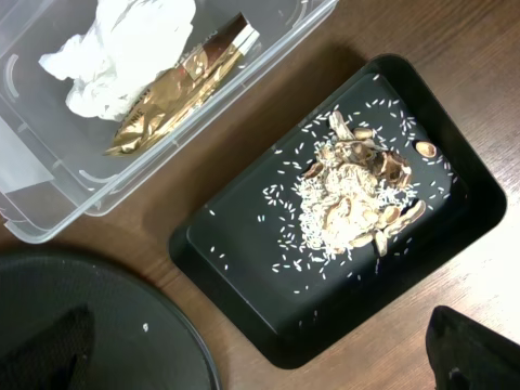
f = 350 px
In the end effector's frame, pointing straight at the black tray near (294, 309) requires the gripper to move down.
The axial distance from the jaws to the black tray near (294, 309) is 22.4 centimetres.
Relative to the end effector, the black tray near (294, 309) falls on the right.
